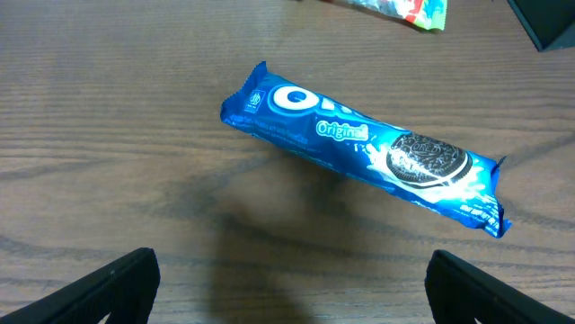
Input: Should the hand be moved left or right to match up with the Oreo packet at <436, 175>?
Output: right
Input: Tool tip moves 0.13 metres along its heading. Still short of the Oreo packet at <436, 175> afterwards?
Output: No
